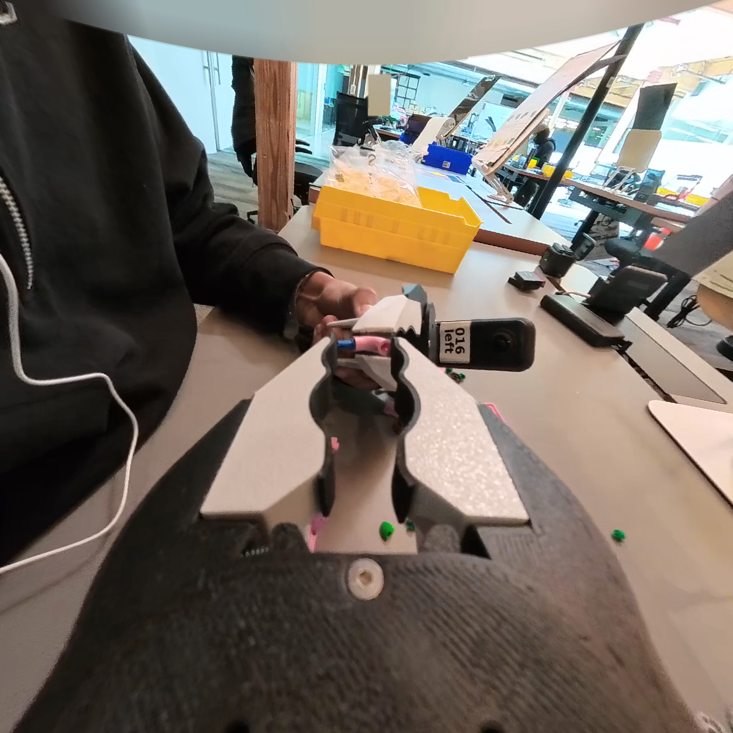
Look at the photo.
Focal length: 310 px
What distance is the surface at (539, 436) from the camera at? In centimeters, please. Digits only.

30.6

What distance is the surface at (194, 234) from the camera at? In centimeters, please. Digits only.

35.0

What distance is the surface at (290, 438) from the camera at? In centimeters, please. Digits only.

8.1

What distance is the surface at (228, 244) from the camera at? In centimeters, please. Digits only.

35.1

